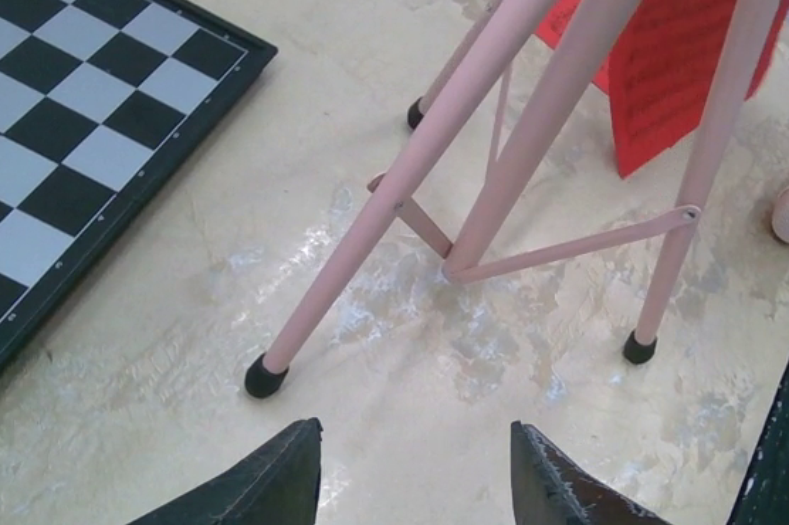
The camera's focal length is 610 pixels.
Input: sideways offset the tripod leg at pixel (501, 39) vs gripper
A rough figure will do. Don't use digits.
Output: right by one inch
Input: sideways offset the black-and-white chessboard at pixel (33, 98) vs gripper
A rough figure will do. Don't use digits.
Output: left by nine inches
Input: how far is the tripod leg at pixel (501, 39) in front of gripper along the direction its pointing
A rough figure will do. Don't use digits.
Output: five inches
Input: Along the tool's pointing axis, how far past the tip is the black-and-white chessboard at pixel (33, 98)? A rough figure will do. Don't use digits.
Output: ten inches
